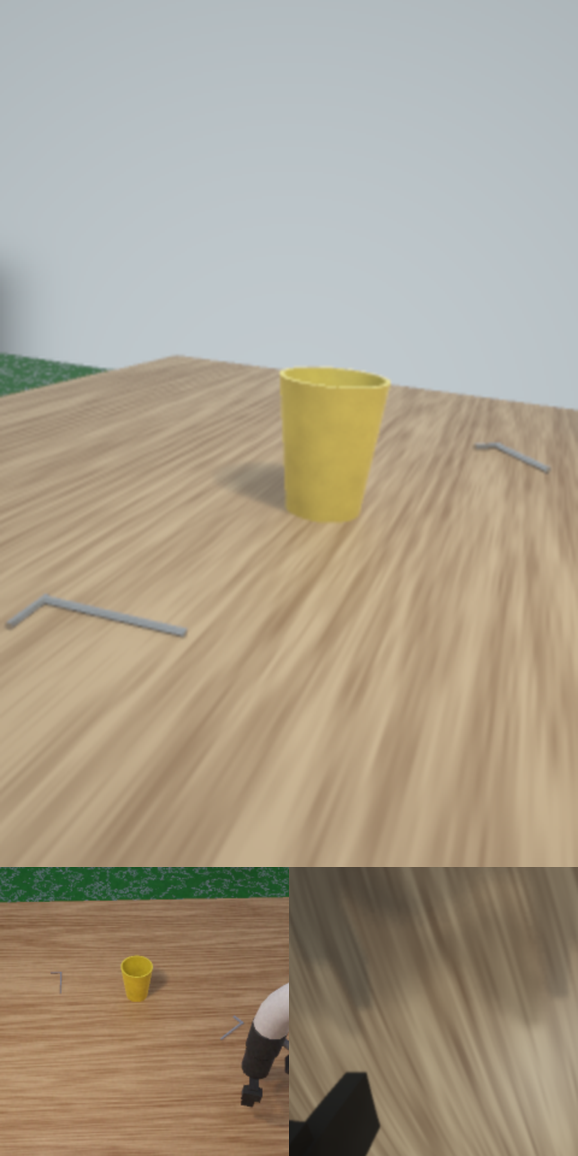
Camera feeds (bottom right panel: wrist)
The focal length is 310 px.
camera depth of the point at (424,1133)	167mm
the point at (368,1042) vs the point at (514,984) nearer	The point at (514,984)
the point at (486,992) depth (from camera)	137mm
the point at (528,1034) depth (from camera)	139mm
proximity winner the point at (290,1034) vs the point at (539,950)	The point at (539,950)
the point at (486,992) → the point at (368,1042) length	65mm
